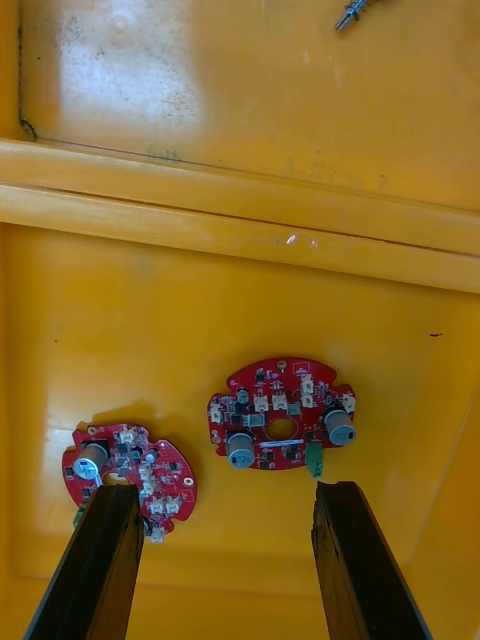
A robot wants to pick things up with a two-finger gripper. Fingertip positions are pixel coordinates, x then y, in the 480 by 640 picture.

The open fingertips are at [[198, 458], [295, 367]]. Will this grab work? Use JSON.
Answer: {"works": false, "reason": "finger_hits_object"}

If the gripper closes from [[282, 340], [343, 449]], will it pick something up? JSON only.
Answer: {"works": true}

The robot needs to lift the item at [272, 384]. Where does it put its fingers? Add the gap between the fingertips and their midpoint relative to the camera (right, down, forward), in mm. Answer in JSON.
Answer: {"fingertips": [[231, 351], [256, 470]], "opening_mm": 89, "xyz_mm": [9, 66, 250]}

